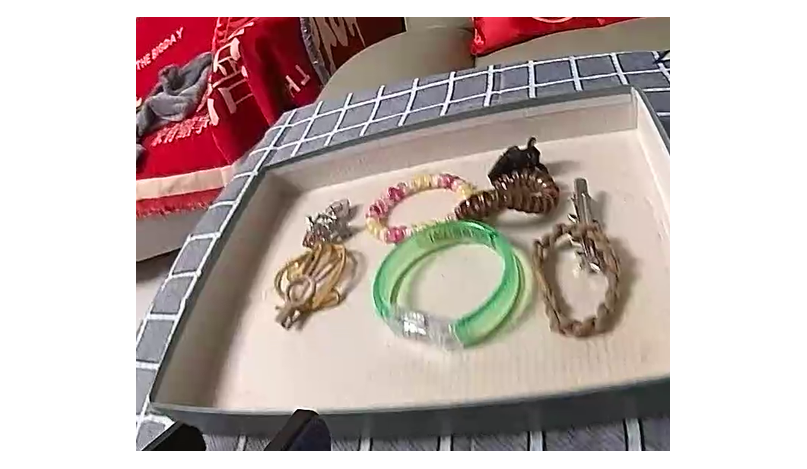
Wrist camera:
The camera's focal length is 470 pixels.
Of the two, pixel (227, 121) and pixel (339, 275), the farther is pixel (227, 121).
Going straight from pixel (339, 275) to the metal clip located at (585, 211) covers 0.145 metres.
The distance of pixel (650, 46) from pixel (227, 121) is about 0.783 metres.
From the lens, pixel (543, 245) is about 0.229 metres away.
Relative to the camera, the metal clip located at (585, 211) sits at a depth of 0.234 metres.
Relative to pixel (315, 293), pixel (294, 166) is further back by 0.094 metres.
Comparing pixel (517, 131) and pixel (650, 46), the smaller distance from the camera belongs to pixel (517, 131).
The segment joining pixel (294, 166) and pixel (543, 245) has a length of 0.217 metres.
